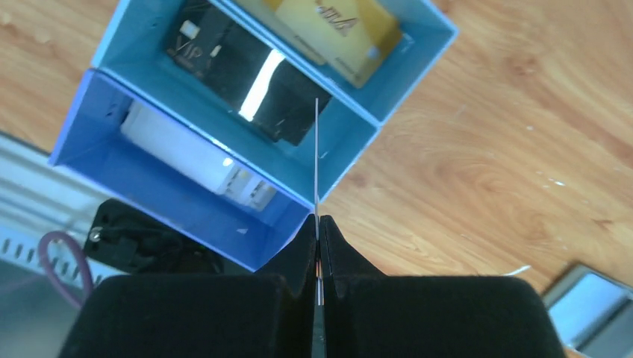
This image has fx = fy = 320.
Looking through the camera, pixel x=495, y=68 is about 27.3 cm away.
Pixel x=240, y=177 sits 28.9 cm from the camera.
The distance from the camera to pixel x=208, y=170 is 28.1 cm.
The range from the camera to pixel x=182, y=36 is 23.8 cm.
